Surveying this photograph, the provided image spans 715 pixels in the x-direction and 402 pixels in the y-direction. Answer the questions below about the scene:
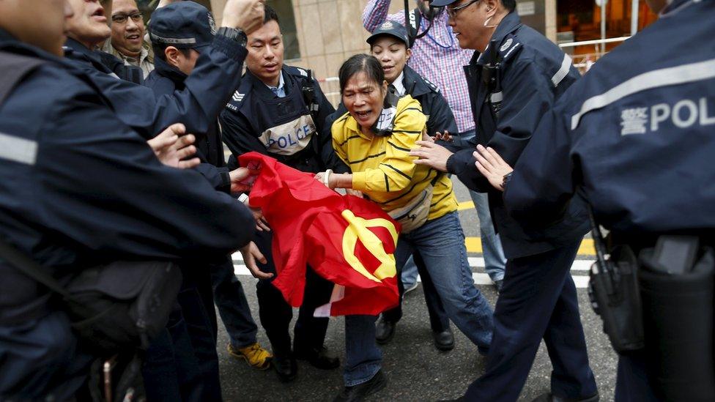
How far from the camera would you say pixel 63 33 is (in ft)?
4.84

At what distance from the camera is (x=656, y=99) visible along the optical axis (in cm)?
128

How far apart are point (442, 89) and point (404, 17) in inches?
23.0

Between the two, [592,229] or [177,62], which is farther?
[177,62]

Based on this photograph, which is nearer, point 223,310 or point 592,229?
point 592,229

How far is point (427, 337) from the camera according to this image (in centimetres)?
341

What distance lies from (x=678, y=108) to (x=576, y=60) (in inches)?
360

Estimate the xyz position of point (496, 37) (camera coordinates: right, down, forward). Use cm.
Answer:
(57, -67, 226)

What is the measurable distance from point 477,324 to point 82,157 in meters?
2.14

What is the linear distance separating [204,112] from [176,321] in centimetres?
78

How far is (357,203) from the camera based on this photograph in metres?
2.67

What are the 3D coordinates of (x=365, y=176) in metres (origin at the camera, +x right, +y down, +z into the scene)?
(0.04, -0.11, 2.63)

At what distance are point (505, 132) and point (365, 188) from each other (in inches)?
30.0

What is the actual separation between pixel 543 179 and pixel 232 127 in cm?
170

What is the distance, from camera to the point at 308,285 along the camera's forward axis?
3031 millimetres

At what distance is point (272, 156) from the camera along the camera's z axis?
291 centimetres

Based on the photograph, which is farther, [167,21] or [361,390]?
[361,390]

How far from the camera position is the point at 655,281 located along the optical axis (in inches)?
49.8

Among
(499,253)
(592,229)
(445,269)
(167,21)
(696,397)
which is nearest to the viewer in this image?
(696,397)

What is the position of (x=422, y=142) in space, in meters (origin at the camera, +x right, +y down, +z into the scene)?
(0.30, -0.27, 2.58)

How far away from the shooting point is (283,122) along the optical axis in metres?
2.85

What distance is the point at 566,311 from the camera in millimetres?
2496

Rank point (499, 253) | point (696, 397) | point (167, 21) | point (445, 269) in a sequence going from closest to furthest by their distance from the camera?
point (696, 397), point (167, 21), point (445, 269), point (499, 253)
